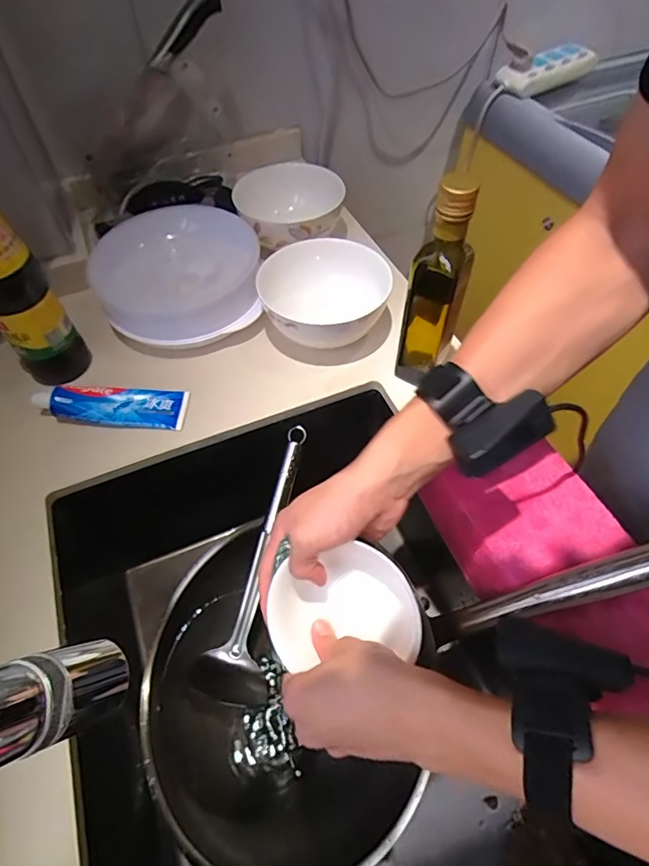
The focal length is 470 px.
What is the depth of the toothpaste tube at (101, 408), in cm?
52.7
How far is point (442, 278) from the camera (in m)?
0.43
